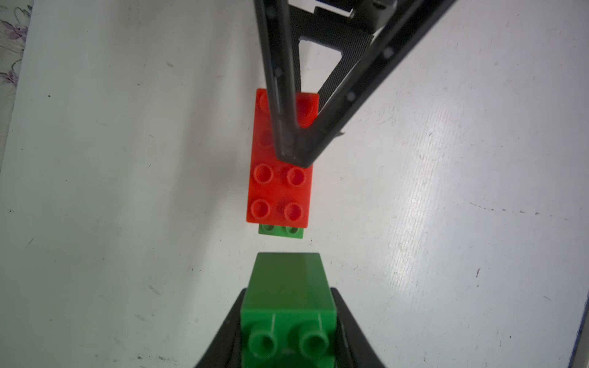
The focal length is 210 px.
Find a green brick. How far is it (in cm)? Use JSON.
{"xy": [289, 315], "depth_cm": 7.0}
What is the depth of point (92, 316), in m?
0.253
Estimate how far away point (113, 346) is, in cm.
25.3
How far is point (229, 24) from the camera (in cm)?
23.8
